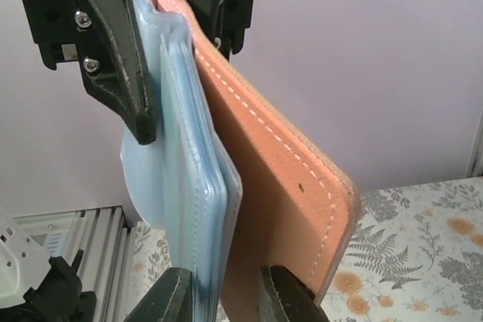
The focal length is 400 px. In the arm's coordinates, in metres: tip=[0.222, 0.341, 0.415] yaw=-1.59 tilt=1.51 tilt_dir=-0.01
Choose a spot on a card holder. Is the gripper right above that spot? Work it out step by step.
Card holder: pixel (298, 214)
Where the gripper would land: (230, 288)
Gap right in the image ≈ 0.015 m
Gap up in the image ≈ -0.002 m
Image right, in the arm's axes = (cos(yaw), sin(yaw)) = (cos(-1.59), sin(-1.59)) = (-0.019, -1.000)
Image up, in the arm's axes = (-sin(yaw), cos(yaw)) = (1.000, -0.019)
Move = gap right * image right + gap up * image up = 0.015 * (-0.019, -1.000) + (-0.002) * (1.000, -0.019) = (-0.002, -0.015) m
Goal = tip + move = (0.222, 0.341) + (-0.002, -0.015) = (0.220, 0.326) m
Distance to move = sqrt((-0.002)^2 + (-0.015)^2) = 0.015 m
Lined up (within 0.02 m)? 0.015 < 0.02, so yes
